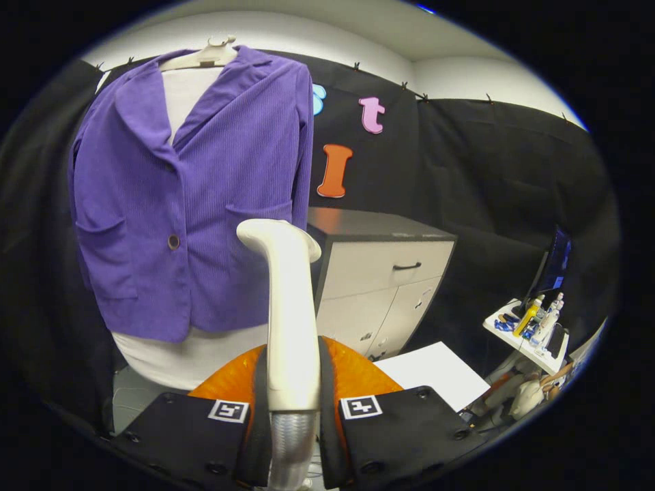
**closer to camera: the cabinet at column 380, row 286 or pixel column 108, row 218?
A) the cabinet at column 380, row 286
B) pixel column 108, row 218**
B)

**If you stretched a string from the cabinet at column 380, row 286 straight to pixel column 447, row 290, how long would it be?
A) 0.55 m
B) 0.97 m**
B)

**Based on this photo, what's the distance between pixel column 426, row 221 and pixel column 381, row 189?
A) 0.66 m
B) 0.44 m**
B)

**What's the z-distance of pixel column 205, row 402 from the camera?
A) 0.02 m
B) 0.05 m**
B)

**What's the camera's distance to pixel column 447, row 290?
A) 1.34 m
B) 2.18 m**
A)

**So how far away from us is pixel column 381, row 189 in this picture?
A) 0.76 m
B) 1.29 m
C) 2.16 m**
B)

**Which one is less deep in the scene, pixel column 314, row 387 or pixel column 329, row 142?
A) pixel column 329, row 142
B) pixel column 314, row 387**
B)

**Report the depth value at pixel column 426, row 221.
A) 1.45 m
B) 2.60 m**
A)

